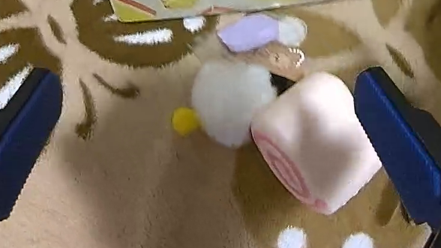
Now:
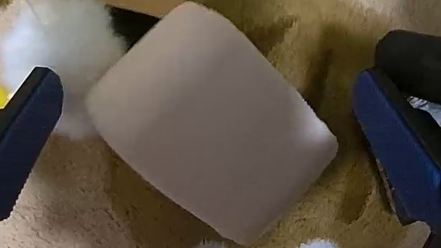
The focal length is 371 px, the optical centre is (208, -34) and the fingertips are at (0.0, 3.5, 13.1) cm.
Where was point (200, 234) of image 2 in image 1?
[289, 221]
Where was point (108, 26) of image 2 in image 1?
[269, 82]
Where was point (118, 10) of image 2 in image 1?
[271, 73]
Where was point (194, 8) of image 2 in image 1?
[326, 76]
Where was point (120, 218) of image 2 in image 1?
[238, 206]
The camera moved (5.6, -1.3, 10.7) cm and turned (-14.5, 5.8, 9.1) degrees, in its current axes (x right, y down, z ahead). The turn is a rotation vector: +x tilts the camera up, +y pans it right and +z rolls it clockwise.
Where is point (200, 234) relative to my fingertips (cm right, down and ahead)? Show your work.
Same point in image 1: (289, 221)
Lens distortion: noticeable, but triangulation still works here
With the camera's turn undone = (289, 221) rotated by (14.5, -5.8, -9.1) degrees = (270, 88)
Shift in y = 88 - 234 = -146 px
Pixels from centre = 88 - (-34) = 122 px
Depth = (focal length × move down - pixels from centre × move ahead) / shift = (371 × (-1.3) - 122 × 10.7) / (-146) = (-482.3 - 1305.4) / (-146) = -1787.7 / (-146) = 12.2 cm
Right of the camera ≈ -0.3 cm
Down from the camera ≈ 10.9 cm
From the fingertips = (right, down, depth) - fingertips = (-0.3, 10.9, 12.2) - (0.0, 3.5, 13.1) = (-0.3, 7.4, -0.9) cm
Between the fingers? no
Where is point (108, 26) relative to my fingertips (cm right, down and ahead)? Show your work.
Same point in image 1: (269, 82)
Lens distortion: small
With the camera's turn undone = (269, 82) rotated by (14.5, -5.8, -9.1) degrees = (239, -23)
Shift in x = 239 - 108 = 131 px
Pixels from centre = 239 - 208 = 31 px
Depth = (focal length × move right - pixels from centre × move ahead) / shift = (371 × 5.6 - 31 × 10.7) / 131 = (2077.6 - 331.7) / 131 = 1745.9 / 131 = 13.3 cm
Right of the camera = (x - centre x) × depth / focal length = (108 - 208) × 13.3 / 371 = -3.6 cm
Down from the camera = (y - centre y) × depth / focal length = (26 - (-34)) × 13.3 / 371 = 2.2 cm
From the fingertips = (right, down, depth) - fingertips = (-3.6, 2.2, 13.3) - (0.0, 3.5, 13.1) = (-3.6, -1.3, 0.2) cm
Between the fingers? maybe
